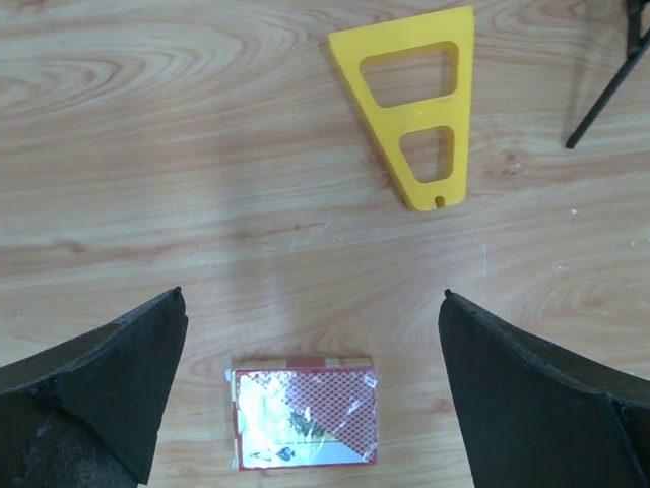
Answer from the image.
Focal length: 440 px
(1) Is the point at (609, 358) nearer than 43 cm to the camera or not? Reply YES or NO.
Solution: YES
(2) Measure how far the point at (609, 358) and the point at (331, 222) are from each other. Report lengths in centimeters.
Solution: Around 21.8 cm, point to point.
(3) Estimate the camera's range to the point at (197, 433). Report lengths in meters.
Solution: About 0.296 m from the camera.
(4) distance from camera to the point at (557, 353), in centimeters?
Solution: 9.8 cm.
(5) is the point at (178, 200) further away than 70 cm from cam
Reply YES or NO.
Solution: NO
